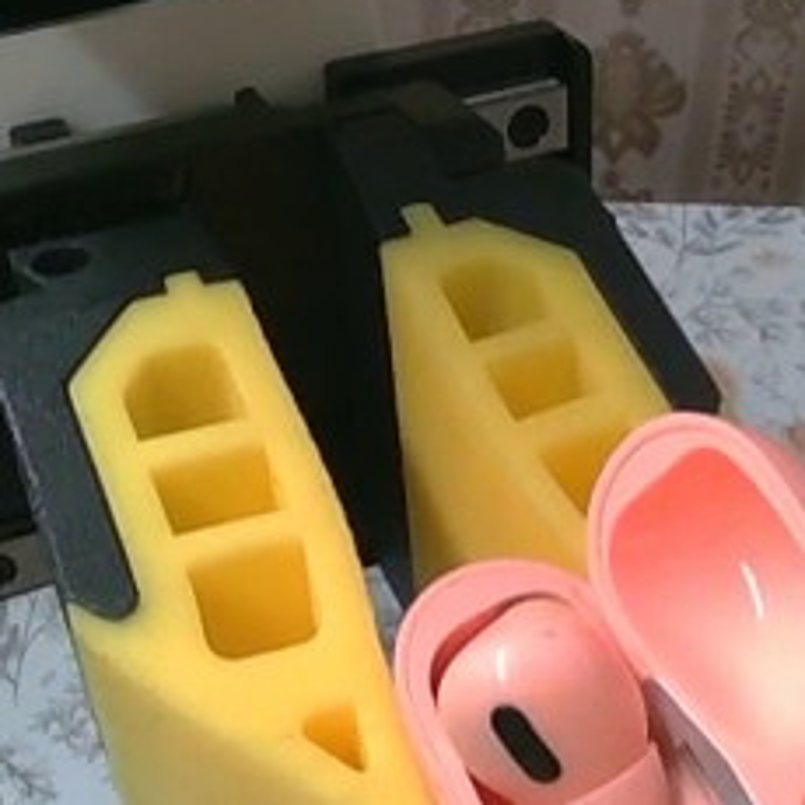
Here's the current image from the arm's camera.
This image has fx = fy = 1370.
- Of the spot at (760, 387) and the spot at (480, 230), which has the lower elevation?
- The spot at (760, 387)
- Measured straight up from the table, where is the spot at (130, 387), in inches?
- Approximately 9.7 inches
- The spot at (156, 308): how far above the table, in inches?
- Approximately 9.7 inches
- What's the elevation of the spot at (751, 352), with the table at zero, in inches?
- Approximately 0.0 inches
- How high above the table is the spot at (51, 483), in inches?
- Approximately 9.6 inches
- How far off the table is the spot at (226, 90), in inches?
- Approximately 9.9 inches
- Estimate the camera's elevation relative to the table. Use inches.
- Approximately 12.9 inches
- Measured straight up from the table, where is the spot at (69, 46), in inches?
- Approximately 10.3 inches
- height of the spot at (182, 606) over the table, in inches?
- Approximately 9.5 inches
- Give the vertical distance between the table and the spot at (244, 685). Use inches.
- Approximately 9.4 inches
